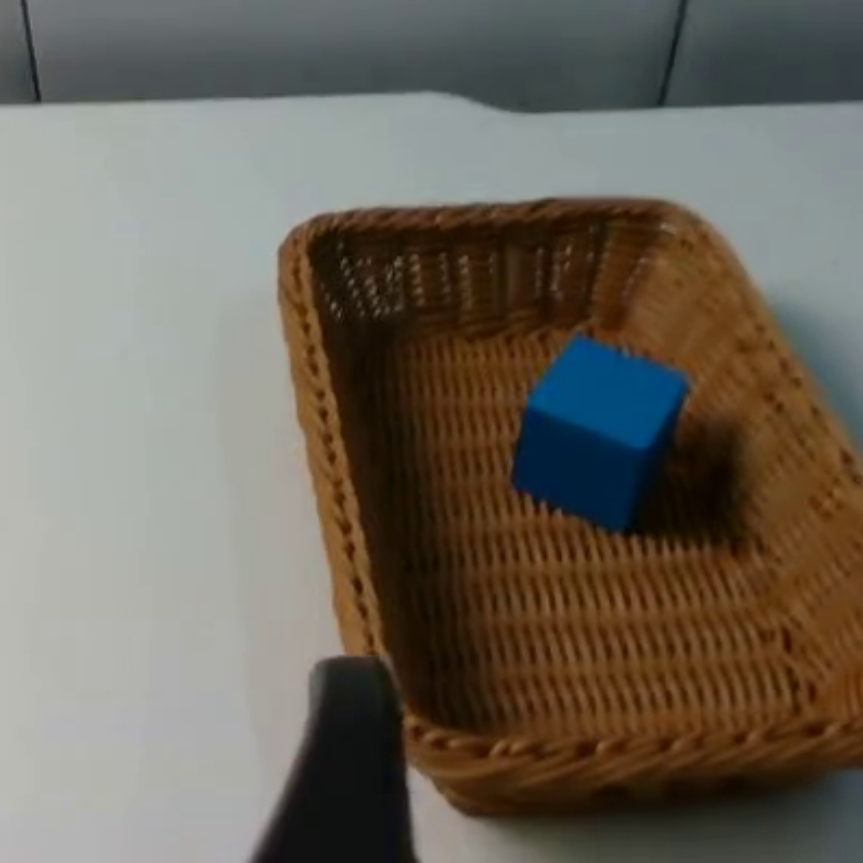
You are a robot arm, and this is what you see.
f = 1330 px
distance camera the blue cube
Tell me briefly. 508 millimeters.
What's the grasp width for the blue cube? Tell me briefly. Just about 53 millimeters.
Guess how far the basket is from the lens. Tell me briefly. Estimated at 500 millimeters.
